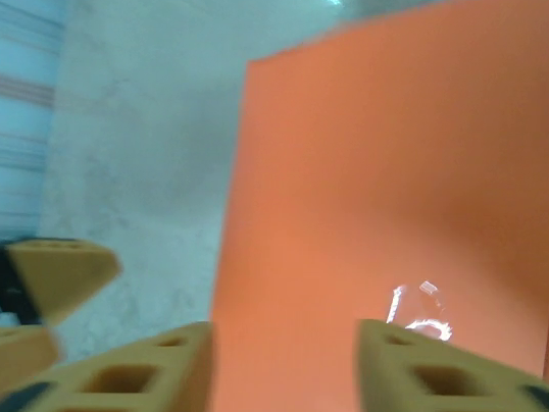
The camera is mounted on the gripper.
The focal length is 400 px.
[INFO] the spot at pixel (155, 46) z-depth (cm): 40.9
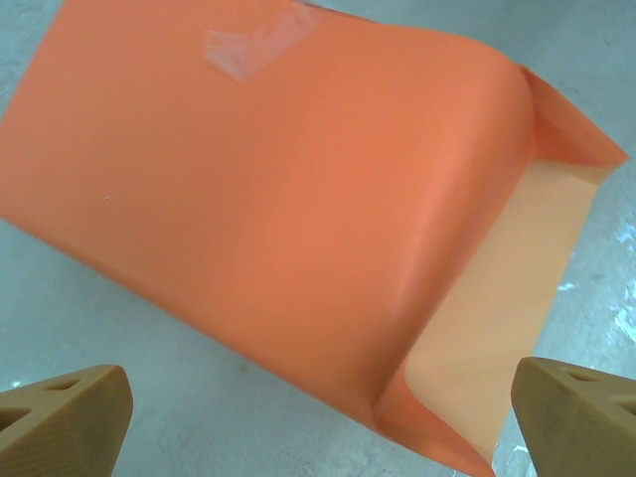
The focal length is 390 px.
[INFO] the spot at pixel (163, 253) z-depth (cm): 15.6
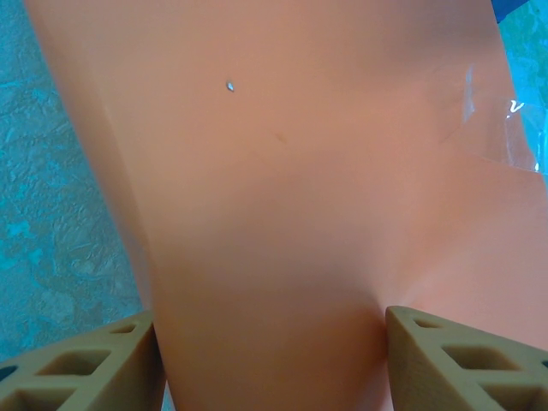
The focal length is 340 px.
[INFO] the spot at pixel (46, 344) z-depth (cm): 10.6
